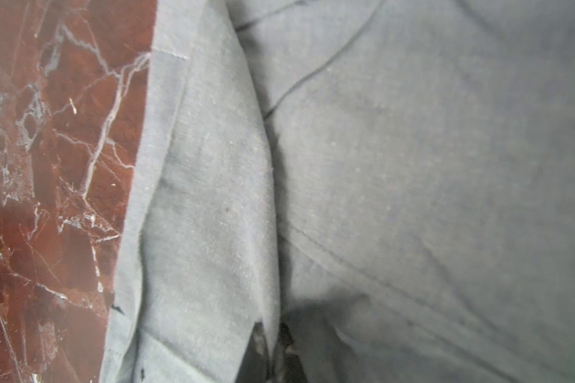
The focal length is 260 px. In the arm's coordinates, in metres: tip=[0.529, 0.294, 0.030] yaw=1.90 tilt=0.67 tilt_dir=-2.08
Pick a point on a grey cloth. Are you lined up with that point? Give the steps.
Grey cloth: at (386, 187)
Going straight down, the gripper lands at: (271, 326)
Offset right in the image ≈ 0.041 m
Offset up in the image ≈ 0.050 m
Image right, in the arm's axes = (cos(yaw), sin(yaw)) = (cos(1.90), sin(1.90)) = (-0.323, 0.946)
Image up, in the arm's axes = (-sin(yaw), cos(yaw)) = (-0.946, -0.323)
Move = offset right × image right + offset up × image up = 0.041 × (-0.323, 0.946) + 0.050 × (-0.946, -0.323) = (-0.061, 0.023) m
Goal = tip + move = (0.529, 0.294) + (-0.061, 0.023) = (0.468, 0.317) m
Length of the move = √((-0.061)² + 0.023²) = 0.065 m
Lined up (within 0.02 m)? 0.065 ≥ 0.02, so no
